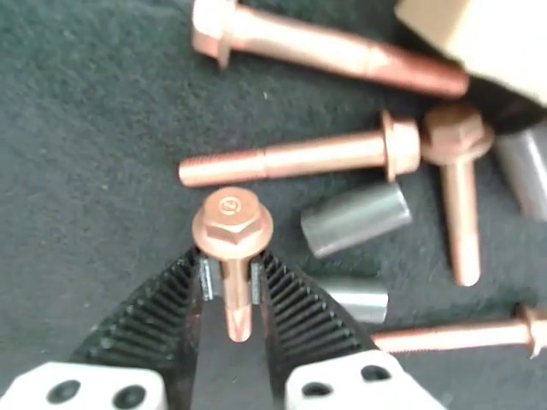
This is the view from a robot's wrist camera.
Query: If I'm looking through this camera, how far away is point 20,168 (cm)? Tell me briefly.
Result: Looks like 14.0 cm.
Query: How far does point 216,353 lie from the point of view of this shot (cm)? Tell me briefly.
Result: Roughly 19.8 cm from the viewpoint.
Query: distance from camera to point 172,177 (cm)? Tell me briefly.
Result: Maybe 13.6 cm.
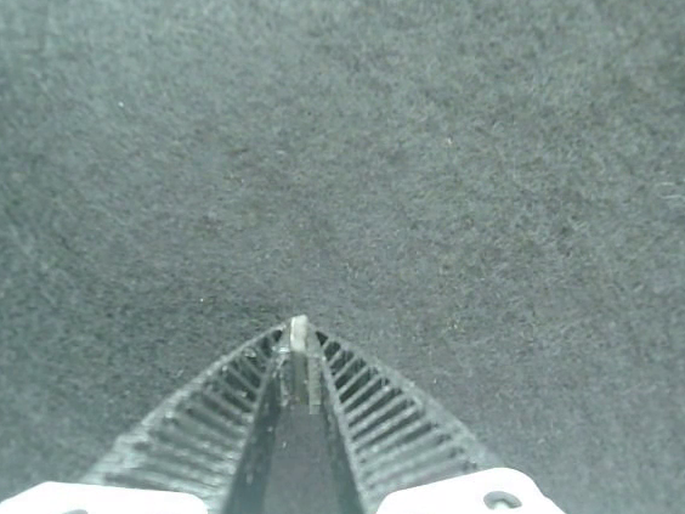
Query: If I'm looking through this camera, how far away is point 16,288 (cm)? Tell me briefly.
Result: Looks like 13.4 cm.
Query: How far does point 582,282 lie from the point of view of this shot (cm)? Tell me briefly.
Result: Roughly 13.4 cm from the viewpoint.
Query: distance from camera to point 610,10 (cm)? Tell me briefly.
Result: Maybe 13.4 cm.
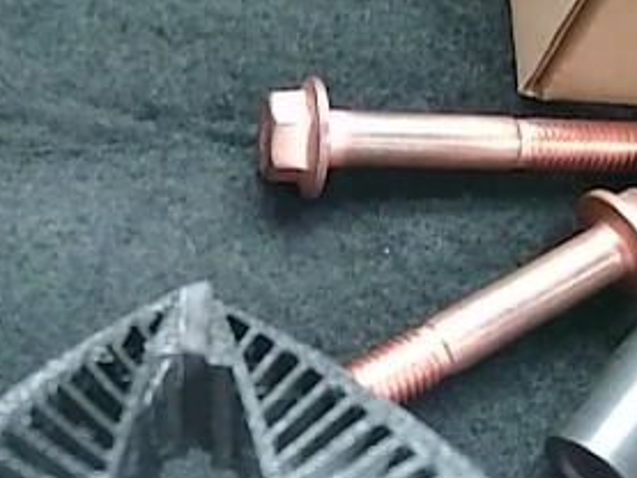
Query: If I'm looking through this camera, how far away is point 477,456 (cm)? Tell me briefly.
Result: Looks like 16.6 cm.
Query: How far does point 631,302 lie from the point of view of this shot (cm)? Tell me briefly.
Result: Roughly 17.9 cm from the viewpoint.
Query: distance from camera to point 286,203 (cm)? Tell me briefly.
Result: Maybe 17.6 cm.
